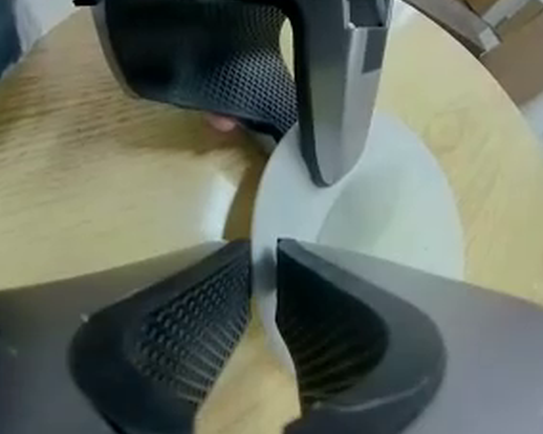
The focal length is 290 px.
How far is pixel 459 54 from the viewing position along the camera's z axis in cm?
26.9

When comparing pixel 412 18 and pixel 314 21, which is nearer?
pixel 314 21

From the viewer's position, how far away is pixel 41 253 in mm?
97

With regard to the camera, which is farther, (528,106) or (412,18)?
(528,106)

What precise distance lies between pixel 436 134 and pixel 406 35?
11.4cm

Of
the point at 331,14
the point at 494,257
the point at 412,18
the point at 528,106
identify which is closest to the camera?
the point at 331,14

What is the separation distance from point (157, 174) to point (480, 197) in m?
0.231

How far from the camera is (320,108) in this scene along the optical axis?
115mm

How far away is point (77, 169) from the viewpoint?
0.106 meters

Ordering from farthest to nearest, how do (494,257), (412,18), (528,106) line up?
(528,106) → (412,18) → (494,257)

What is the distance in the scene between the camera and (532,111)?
151.3cm

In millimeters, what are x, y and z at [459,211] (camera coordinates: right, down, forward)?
(133, 4, 193)

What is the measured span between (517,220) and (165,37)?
30.4 cm

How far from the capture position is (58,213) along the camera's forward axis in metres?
0.102

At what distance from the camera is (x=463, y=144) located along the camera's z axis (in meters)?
0.217

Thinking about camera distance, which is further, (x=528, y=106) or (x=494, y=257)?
(x=528, y=106)

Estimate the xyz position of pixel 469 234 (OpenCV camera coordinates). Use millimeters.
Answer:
(138, 21, 192)

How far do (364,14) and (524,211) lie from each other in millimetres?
257

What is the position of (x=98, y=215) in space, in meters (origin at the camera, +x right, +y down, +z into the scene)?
(-0.067, 0.003, 0.108)

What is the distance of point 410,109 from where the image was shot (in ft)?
0.658

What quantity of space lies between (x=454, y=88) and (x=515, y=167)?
0.343 feet

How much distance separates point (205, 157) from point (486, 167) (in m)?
0.237

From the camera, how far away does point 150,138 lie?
0.120 metres
